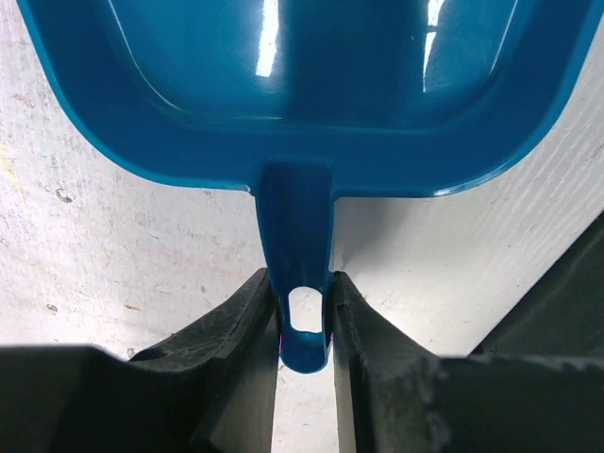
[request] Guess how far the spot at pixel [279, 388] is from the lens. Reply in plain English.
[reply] Roughly 22cm.
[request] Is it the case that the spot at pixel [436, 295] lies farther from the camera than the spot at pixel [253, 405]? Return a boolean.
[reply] True
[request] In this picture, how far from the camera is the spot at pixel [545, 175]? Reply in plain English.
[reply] It's about 12cm away.
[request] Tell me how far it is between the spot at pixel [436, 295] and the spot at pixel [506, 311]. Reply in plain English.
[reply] About 3cm.
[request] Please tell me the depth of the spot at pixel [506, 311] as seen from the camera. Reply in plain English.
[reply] It's roughly 16cm from the lens.
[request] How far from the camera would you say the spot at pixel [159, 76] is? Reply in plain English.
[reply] Somewhere near 12cm.
